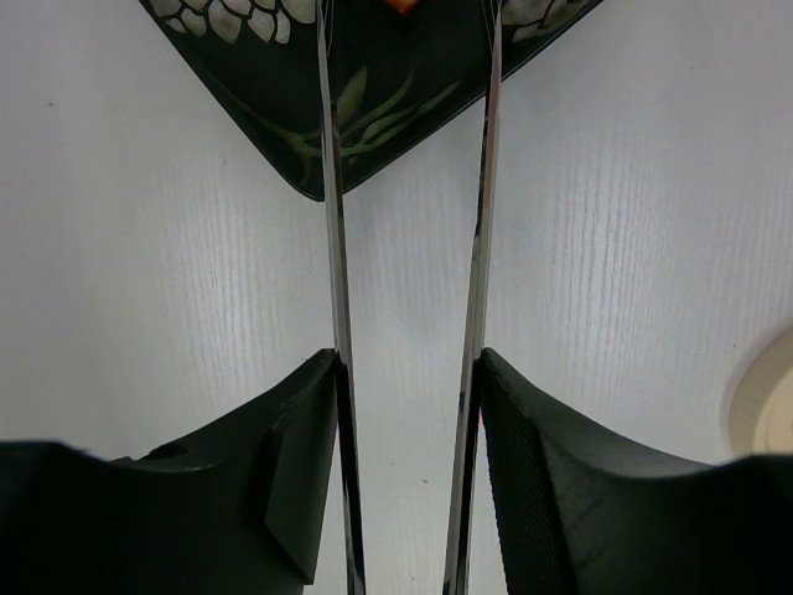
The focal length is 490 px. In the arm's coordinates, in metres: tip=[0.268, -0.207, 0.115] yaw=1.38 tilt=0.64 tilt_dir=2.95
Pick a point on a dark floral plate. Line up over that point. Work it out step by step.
Dark floral plate: at (409, 58)
Spot straight below the gripper: (409, 289)
Offset right in the picture ≈ 0.001 m
Offset up in the picture ≈ 0.106 m
Picture right, in the arm's axes = (cos(yaw), sin(yaw)) = (cos(1.38), sin(1.38)) = (0.190, 0.982)
Picture up, in the arm's axes = (-sin(yaw), cos(yaw)) = (-0.982, 0.190)
Move = offset right × picture right + offset up × picture up = 0.001 × (0.190, 0.982) + 0.106 × (-0.982, 0.190) = (-0.104, 0.021) m
Goal = tip + move = (0.268, -0.207) + (-0.104, 0.021) = (0.164, -0.186) m
Distance to move = √((-0.104)² + 0.021²) = 0.106 m
Lined up before the move (within 0.02 m)? 0.106 ≥ 0.02, so no
